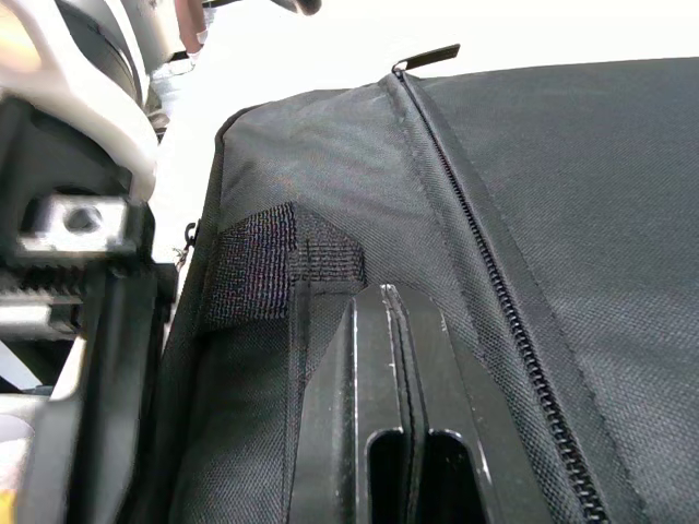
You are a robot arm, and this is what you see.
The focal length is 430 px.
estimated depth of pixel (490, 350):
9 cm
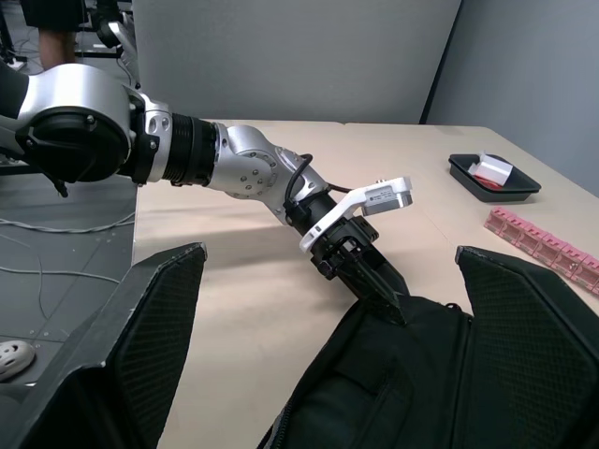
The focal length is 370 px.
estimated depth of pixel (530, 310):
7 cm
